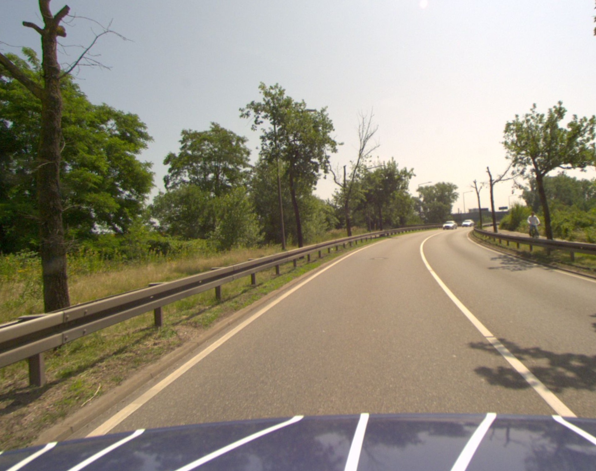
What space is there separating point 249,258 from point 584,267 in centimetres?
1448

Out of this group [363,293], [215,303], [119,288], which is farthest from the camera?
[119,288]

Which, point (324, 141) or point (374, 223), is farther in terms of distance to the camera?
point (374, 223)

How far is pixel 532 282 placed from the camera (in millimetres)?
8865

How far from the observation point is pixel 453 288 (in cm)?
877

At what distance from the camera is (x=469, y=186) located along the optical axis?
35.8 m

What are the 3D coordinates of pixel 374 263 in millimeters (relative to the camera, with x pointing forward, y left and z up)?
(15195, -3260, -1165)

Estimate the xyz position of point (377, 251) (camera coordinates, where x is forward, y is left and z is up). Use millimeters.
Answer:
(21467, -4783, -910)

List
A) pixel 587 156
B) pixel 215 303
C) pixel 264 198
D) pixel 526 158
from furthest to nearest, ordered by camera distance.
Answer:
pixel 264 198, pixel 526 158, pixel 587 156, pixel 215 303

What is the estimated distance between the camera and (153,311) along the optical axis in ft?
17.8

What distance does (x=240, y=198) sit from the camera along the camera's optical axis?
26.8m

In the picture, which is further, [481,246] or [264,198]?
[264,198]

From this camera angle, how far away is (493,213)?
81.1 ft

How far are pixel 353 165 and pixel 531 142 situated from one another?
1508cm

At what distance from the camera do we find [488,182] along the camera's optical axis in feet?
82.2

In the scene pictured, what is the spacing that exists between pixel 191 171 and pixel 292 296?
36720 millimetres

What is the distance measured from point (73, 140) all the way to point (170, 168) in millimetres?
23020

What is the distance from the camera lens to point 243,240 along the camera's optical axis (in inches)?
1037

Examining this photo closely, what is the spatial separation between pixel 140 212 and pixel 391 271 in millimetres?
15701

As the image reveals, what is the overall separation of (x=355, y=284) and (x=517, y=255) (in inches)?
345

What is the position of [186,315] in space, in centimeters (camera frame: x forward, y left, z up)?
(708, 187, -140)

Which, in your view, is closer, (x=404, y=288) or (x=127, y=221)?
(x=404, y=288)

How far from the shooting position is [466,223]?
7178 centimetres
